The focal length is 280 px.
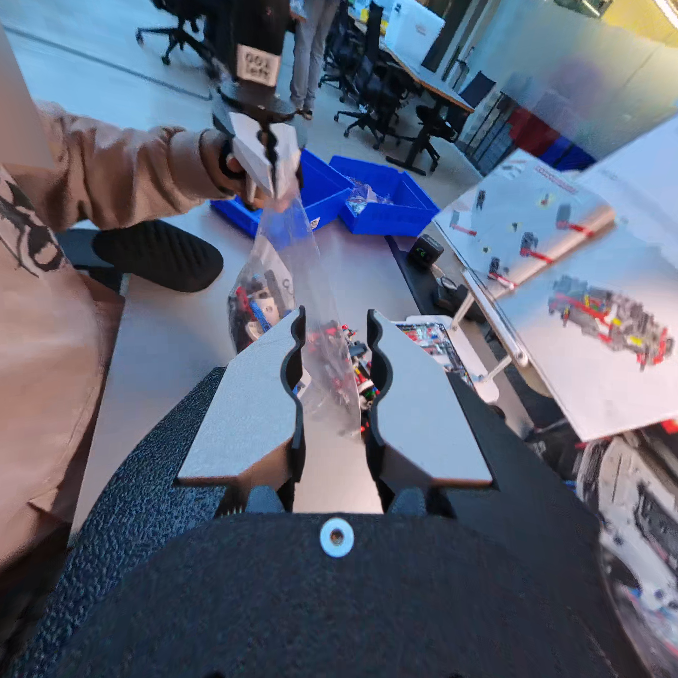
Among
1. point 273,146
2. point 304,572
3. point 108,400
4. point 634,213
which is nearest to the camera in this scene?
point 304,572

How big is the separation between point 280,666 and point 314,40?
3.686m

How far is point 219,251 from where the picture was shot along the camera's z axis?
52.8 centimetres

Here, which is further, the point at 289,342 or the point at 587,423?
the point at 587,423

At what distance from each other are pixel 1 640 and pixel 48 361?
0.710 ft

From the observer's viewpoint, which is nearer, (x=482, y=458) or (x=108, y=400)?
(x=482, y=458)

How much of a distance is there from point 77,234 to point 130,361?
329 millimetres

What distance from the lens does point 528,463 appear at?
0.066 m

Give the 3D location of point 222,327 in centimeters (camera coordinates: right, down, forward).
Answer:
(-18.8, -1.8, 46.0)

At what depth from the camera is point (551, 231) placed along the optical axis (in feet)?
1.454

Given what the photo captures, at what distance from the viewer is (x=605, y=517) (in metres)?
0.417

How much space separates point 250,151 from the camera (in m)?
0.240

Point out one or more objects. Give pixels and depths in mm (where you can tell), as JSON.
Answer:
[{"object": "stand", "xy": [485, 372]}, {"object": "bag", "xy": [279, 293], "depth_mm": 259}, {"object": "partly built model", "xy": [357, 361]}]

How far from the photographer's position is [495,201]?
0.532 meters

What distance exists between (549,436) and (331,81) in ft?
18.811

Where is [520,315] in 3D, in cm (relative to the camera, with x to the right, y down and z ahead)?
(28.9, -3.8, 45.2)

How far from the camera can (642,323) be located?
36.5 centimetres

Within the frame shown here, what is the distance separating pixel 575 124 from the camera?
3589mm
